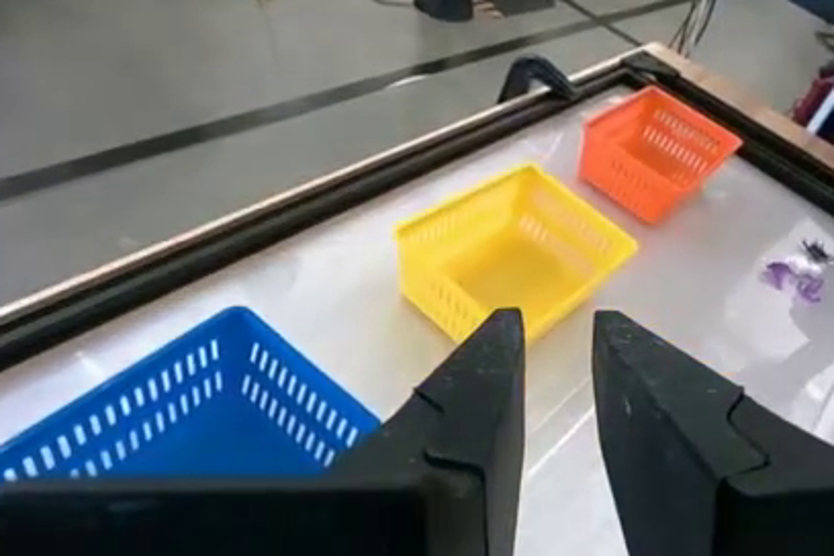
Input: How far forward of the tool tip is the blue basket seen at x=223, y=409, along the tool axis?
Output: 20.5 cm along the approach axis.
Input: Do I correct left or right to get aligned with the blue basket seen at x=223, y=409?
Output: From what I can see, left.
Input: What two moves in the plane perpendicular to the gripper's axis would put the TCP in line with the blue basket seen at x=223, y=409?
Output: It's 16.1 cm left and 16.2 cm down.
